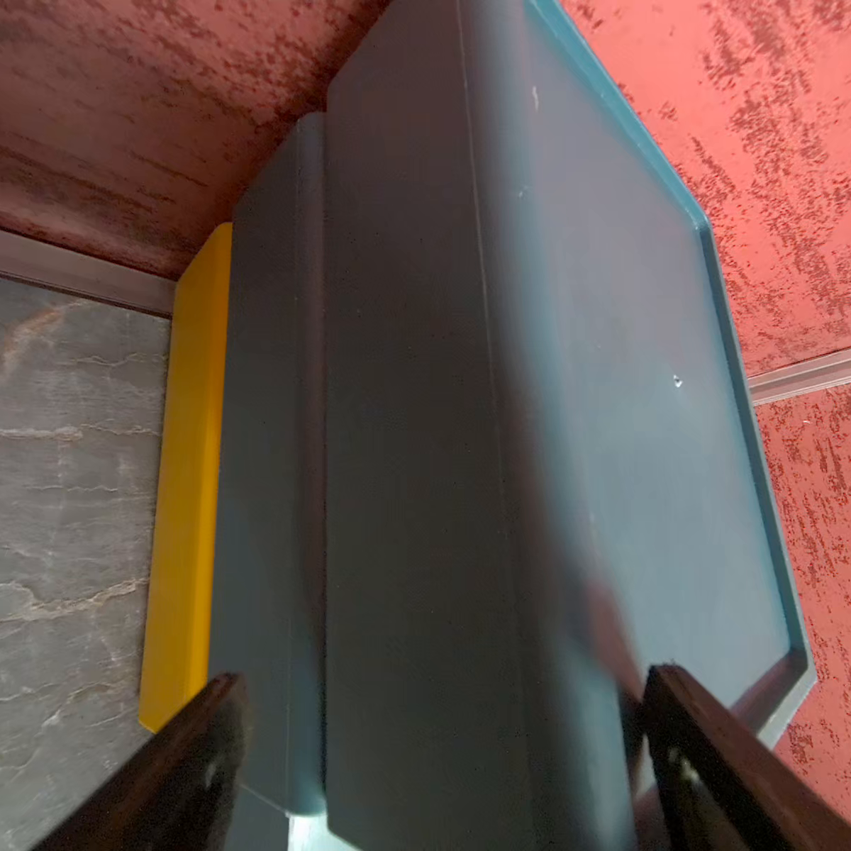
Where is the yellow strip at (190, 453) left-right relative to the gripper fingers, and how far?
Left: 10.9 cm

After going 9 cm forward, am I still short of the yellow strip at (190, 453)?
Yes

